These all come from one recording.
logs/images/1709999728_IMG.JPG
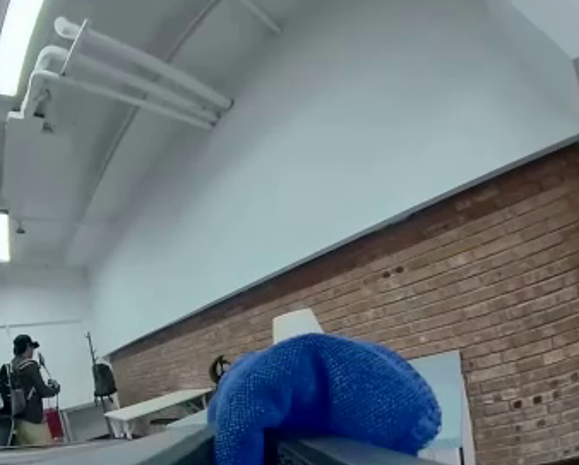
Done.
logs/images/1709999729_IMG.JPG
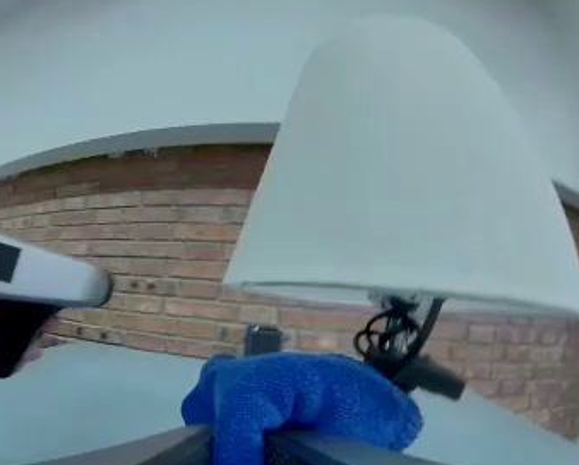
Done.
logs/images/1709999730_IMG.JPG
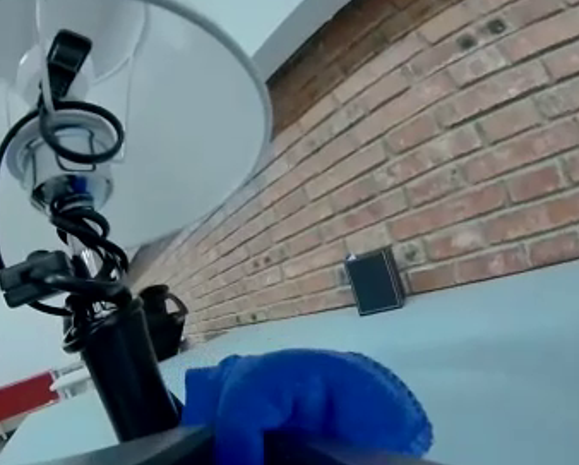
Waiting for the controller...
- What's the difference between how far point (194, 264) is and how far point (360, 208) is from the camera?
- 1.9 feet farther.
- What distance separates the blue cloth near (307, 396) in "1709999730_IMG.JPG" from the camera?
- 0.3 feet, roughly.
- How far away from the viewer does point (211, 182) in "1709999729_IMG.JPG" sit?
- I'd estimate 2.7 feet.
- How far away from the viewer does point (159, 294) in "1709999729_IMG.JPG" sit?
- Looks like 2.4 feet.
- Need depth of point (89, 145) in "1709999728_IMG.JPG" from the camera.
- I'd estimate 7.3 feet.
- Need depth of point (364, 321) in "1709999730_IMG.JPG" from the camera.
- It's about 1.6 feet away.
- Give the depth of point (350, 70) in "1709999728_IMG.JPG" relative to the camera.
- Roughly 4.9 feet from the viewpoint.
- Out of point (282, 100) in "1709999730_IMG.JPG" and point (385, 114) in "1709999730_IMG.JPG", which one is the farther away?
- I'd go with point (282, 100) in "1709999730_IMG.JPG".
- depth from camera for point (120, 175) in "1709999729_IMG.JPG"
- It's about 2.7 feet away.
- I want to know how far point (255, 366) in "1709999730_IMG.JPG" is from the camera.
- Point (255, 366) in "1709999730_IMG.JPG" sits about 0.3 feet away.
